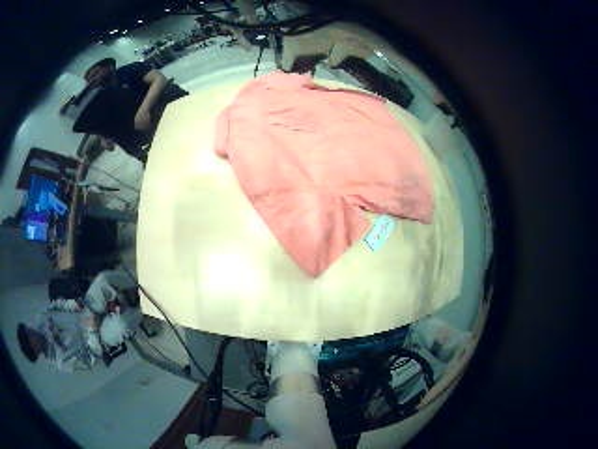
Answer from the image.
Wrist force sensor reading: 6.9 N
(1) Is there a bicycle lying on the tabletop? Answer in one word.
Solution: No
(2) Which sits closer to the camera, the point at (284, 264) or the point at (131, 174), in this frame? Reply in plain English.
Solution: the point at (284, 264)
(3) What's the distance to the spot located at (327, 159) from the camera position (cm)? Reply in plain English.
Solution: The camera is 22.2cm from the spot located at (327, 159).
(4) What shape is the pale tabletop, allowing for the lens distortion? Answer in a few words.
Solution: Roughly rectangular
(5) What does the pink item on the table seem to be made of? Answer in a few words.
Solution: Soft fabric
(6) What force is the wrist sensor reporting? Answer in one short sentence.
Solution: The wrist force sensor reads 6.9 N.
